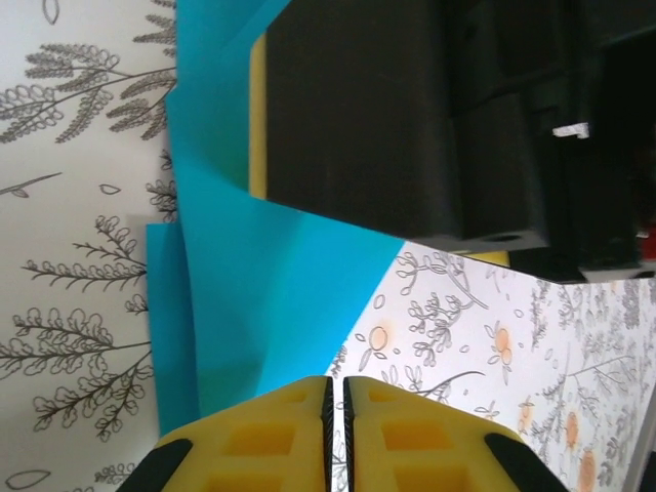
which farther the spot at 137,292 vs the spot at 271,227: the spot at 271,227
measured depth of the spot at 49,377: 8.6 cm
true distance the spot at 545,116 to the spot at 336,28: 3.8 cm
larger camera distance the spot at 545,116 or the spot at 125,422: the spot at 125,422
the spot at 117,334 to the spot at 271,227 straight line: 5.0 cm
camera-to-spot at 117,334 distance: 9.5 cm
